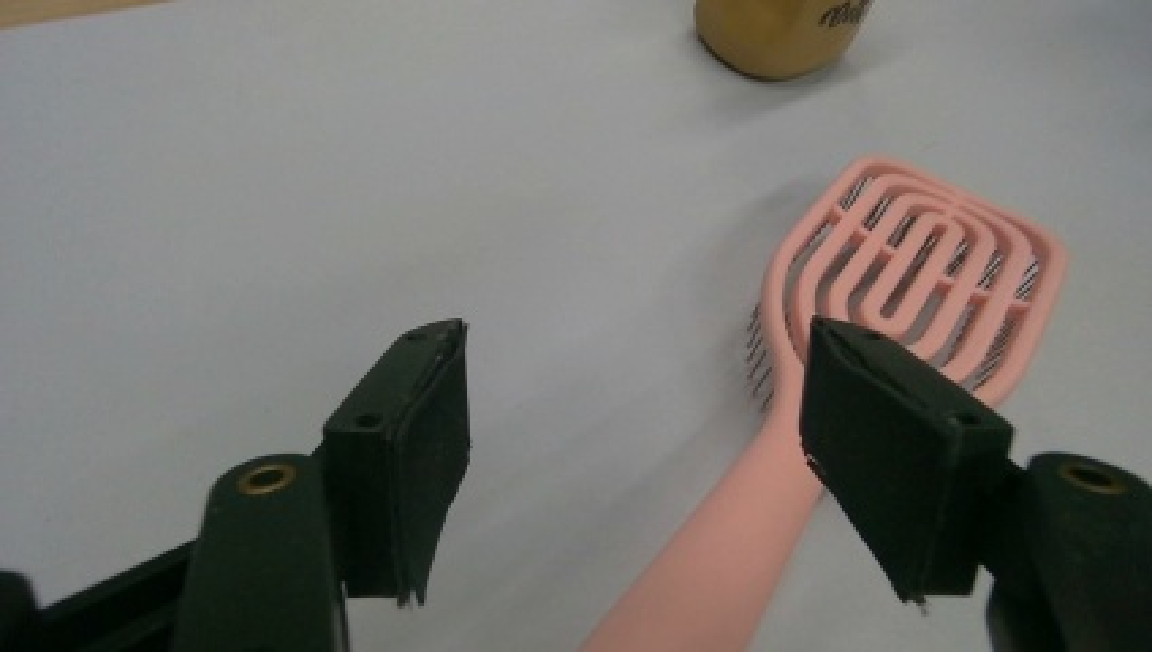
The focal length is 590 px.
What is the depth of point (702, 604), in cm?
12.4
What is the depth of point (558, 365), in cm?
18.6
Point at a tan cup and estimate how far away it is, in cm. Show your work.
Location: (778, 39)
Edge pixels: (702, 39), (851, 39)
Size in the image = 851 - 702 = 149 px
True size ≈ 7.1 cm
Depth = focal length · true size / size in the image = 590 · 7.1 / 149 = 28.1 cm
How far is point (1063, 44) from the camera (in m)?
0.344
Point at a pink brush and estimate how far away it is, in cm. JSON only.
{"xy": [906, 259], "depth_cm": 18.2}
